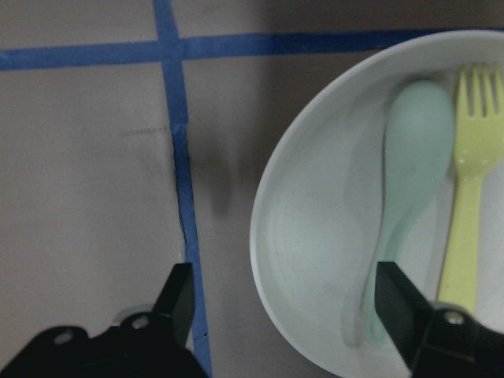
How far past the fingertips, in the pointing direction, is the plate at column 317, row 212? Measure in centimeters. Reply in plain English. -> 5.8 centimeters in the pointing direction.
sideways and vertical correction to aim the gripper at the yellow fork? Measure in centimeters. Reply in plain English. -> The move is 9.7 centimeters to the right and 5.1 centimeters up.
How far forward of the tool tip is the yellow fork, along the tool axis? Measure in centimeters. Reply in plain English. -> 3.6 centimeters ahead.
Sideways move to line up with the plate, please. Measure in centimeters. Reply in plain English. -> 2.1 centimeters to the right or so.
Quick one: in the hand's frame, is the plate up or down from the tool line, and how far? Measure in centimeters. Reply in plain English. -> The plate is 1.3 centimeters up.
